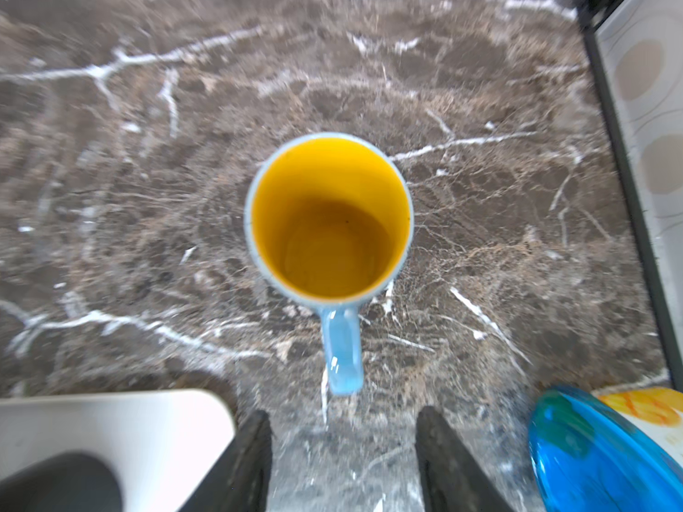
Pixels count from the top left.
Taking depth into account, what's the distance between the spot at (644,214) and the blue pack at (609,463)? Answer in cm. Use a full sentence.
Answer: The direct distance between the spot at (644,214) and the blue pack at (609,463) works out to 28.7cm.
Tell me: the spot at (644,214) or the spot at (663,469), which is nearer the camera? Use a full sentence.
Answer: Looking at the spot at (644,214) and the spot at (663,469), the camera sits closer to the spot at (663,469).
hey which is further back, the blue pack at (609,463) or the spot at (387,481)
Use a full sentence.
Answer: When the blue pack at (609,463) and the spot at (387,481) are compared by camera distance, the farther is the spot at (387,481).
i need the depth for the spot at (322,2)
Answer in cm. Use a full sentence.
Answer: In camera coordinates, the spot at (322,2) has a depth of 32.1cm.
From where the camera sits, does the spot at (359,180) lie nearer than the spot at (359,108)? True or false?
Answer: true
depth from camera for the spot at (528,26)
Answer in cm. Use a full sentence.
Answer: In this image, the depth of the spot at (528,26) is roughly 32.5cm.
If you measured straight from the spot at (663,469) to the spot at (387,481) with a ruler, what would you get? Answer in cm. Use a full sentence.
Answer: Between the spot at (663,469) and the spot at (387,481), the distance is 16.1cm.
